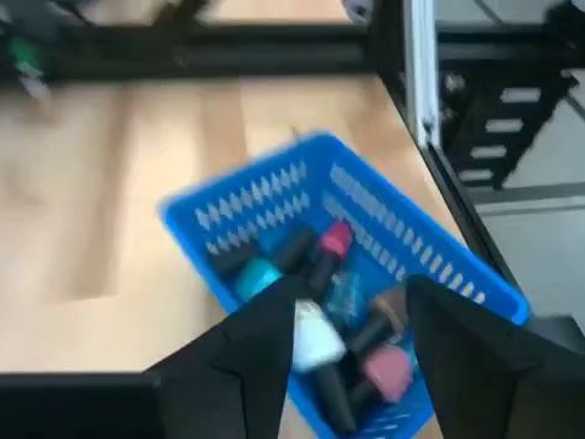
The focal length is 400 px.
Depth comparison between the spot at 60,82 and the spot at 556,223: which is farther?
The spot at 556,223.
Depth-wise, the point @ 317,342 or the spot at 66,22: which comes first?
The point @ 317,342.
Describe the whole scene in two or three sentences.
A blue plastic basket with slotted sides sits on a light wooden surface, holding a jumble of small items in dark, pink, teal and white tones. Black gripper fingers reach in from the bottom of the view. A black frame or rail runs across the top, with a black slotted metal piece on the right.
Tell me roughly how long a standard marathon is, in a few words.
About 42.2 kilometres
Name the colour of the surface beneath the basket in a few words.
Light wood, pale tan
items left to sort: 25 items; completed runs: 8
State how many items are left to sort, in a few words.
25 items
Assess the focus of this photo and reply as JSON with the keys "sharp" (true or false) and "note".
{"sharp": false, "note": "The image is blurry, especially on the left side."}
